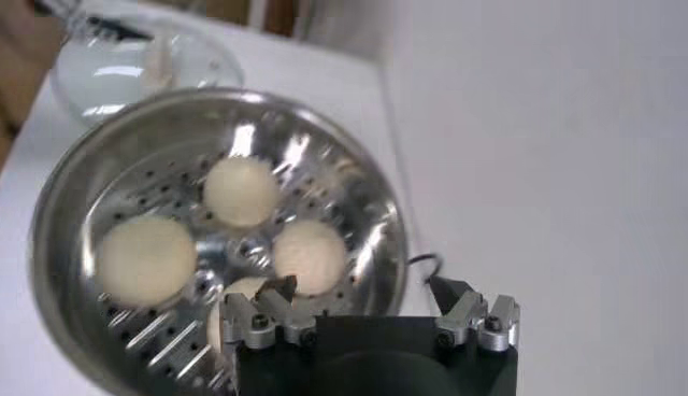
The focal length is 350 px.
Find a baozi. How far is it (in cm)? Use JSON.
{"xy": [242, 192], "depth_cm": 34.1}
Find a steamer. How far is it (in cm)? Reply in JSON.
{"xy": [71, 198], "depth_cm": 28.3}
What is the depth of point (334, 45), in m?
1.267
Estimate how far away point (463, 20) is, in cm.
56.0
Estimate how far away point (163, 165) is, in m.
0.371
